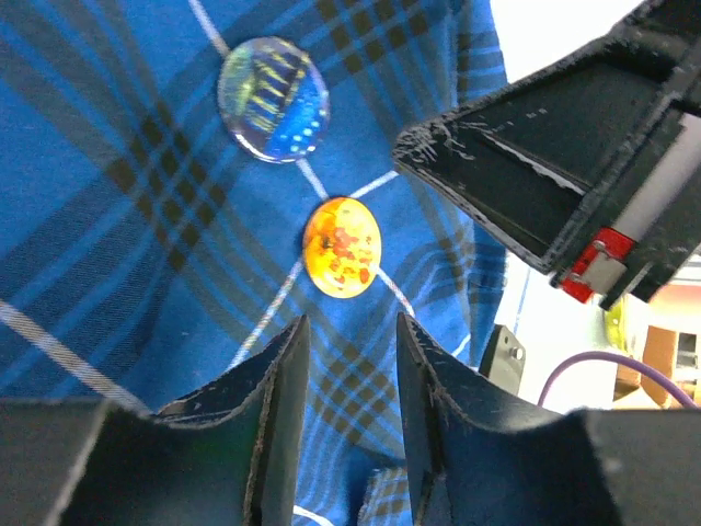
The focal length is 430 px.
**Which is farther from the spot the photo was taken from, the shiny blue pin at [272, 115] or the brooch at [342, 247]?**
brooch

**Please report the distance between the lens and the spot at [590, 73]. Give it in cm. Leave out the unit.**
11.4

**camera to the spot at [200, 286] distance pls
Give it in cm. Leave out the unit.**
13.5

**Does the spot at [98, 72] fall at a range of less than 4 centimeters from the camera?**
no

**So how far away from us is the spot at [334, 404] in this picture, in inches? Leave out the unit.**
7.5

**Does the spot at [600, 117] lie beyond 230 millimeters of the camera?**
no

